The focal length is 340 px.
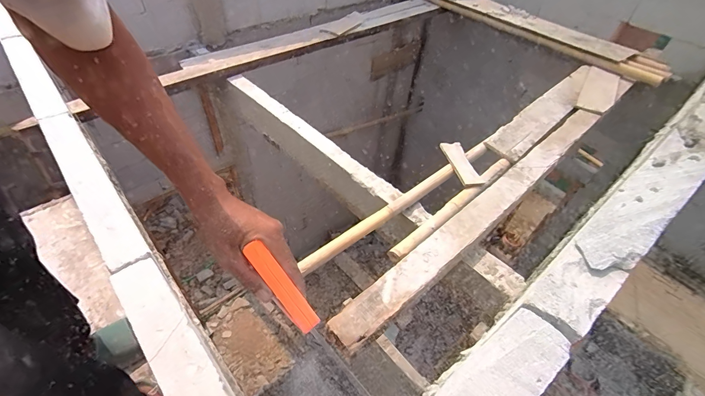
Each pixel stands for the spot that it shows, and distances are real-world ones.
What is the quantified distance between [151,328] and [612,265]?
0.71 m

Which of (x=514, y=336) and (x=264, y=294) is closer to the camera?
(x=264, y=294)

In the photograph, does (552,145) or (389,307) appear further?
(552,145)

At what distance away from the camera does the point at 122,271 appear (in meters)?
0.63

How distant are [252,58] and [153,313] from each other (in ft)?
6.08

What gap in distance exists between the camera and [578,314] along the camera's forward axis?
444mm

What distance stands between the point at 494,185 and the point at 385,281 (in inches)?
26.76

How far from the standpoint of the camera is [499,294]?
3.901 ft

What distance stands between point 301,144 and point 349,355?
108.4cm

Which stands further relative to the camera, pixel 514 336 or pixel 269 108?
pixel 269 108

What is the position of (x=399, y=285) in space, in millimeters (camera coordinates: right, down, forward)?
(149, 276, 1072)

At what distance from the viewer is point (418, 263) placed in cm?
113.4

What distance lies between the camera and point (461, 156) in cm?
156.5

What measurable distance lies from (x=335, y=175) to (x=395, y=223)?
1.209 ft

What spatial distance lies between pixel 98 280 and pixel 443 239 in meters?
1.16

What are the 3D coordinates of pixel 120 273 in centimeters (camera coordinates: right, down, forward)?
(-42.7, 13.9, 62.7)

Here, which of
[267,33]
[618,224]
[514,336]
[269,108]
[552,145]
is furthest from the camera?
[267,33]

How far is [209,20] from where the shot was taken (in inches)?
91.01

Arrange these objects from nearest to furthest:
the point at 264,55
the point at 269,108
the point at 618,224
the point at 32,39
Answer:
the point at 32,39 < the point at 618,224 < the point at 269,108 < the point at 264,55

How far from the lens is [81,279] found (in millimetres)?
1101

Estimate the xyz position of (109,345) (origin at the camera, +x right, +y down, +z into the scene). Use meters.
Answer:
(-0.626, 0.380, 0.880)

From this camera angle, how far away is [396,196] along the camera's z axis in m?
1.48

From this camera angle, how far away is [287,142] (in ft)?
6.00
